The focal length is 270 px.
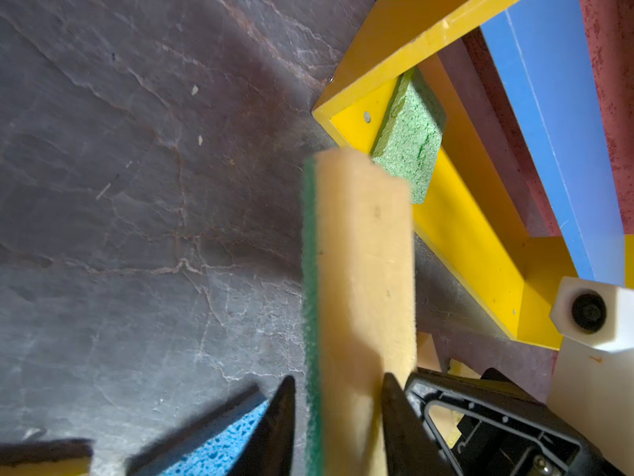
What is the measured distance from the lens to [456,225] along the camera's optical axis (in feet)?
1.093

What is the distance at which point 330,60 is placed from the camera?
0.240m

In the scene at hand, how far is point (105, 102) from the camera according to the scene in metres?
0.150

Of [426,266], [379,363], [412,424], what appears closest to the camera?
[412,424]

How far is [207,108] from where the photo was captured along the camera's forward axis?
17.9 cm

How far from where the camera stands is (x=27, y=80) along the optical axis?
135 mm

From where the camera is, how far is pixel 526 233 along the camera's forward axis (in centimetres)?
49.5

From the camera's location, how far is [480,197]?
37.7 centimetres

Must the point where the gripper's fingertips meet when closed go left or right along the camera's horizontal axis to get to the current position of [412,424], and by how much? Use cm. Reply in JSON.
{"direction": "right", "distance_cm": 1.8}

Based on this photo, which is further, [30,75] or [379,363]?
[30,75]

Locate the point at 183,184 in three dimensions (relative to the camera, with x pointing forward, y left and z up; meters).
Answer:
(0.170, 0.080, 0.031)

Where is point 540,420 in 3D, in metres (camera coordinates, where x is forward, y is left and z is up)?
(0.116, -0.104, -0.079)

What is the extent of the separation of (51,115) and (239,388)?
17.3 centimetres

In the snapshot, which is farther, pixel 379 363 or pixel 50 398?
pixel 50 398

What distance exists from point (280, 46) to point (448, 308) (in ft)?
1.076

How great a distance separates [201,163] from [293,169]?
0.066 meters

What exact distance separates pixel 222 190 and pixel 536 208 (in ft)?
2.289

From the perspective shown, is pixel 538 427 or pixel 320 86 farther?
pixel 320 86

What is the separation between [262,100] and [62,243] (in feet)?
0.466

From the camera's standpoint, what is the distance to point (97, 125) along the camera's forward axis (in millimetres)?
148

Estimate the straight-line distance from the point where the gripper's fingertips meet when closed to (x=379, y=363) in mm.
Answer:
20

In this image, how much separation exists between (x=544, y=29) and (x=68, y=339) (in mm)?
302

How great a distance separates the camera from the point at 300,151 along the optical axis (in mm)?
219

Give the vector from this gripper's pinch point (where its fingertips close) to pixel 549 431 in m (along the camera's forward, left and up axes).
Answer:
(0.017, -0.097, -0.030)

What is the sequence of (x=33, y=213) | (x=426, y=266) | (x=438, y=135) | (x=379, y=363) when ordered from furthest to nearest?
(x=426, y=266), (x=438, y=135), (x=33, y=213), (x=379, y=363)

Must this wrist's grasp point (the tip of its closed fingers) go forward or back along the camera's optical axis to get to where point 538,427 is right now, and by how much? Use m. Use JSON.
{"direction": "forward", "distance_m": 0.018}

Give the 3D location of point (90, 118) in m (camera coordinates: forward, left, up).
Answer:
(0.147, 0.115, 0.057)
